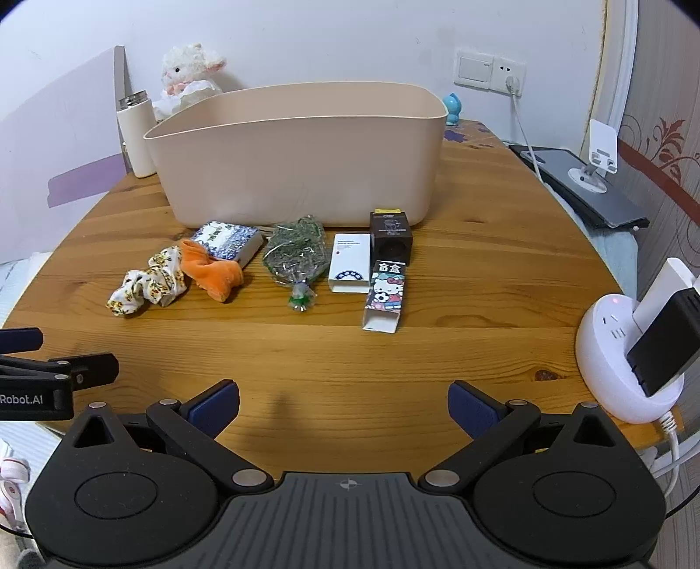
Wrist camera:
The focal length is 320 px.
1. camera distance: the point at column 590, row 366 less than the table located at column 481, row 280?
A: No
B: Yes
B
2. camera distance: the point at column 547, row 348 less than the point at column 356, row 224?
A: No
B: Yes
B
3. camera distance: the point at column 543, row 364 less than the point at column 267, row 299?
A: Yes
B: No
A
4. Q: distance between the point at column 580, row 330 and the table located at column 481, row 280?
A: 14 cm
B: 10 cm
B
5. How far is the point at column 580, row 330 from me, looking through this camera?
A: 14 cm
B: 9 cm
C: 21 cm
C
6. How far away does the point at column 570, row 323 sit from the point where this was shot?
A: 23 cm
B: 46 cm
C: 12 cm
A
7. Distance, the point at column 547, row 348 to the point at column 356, row 224?
A: 42 cm
B: 20 cm
B
